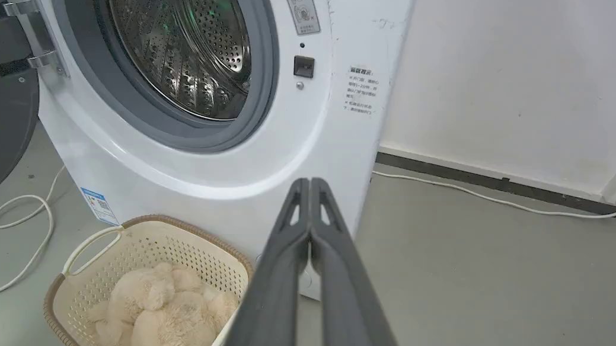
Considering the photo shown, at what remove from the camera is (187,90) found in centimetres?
51.2

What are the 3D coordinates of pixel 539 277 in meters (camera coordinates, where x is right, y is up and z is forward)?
(0.546, -0.247, 0.680)

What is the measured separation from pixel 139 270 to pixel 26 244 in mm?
406

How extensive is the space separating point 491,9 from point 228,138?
2.172 feet

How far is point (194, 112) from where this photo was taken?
1.748 ft

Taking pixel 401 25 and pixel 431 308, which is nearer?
pixel 401 25

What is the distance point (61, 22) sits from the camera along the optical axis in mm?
390

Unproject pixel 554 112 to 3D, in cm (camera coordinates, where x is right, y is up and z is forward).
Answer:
(62.0, 15.2, 72.3)

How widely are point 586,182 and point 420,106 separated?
50.6 cm

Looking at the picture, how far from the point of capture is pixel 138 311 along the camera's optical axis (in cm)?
47.4

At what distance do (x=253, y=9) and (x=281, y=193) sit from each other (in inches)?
9.17

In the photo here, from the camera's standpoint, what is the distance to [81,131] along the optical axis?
1.632 ft

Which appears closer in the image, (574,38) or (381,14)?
(381,14)

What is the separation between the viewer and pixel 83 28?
41.1cm

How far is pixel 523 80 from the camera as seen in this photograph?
0.705 metres

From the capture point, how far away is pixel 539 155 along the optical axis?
0.795 meters

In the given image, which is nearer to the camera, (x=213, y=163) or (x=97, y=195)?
(x=213, y=163)
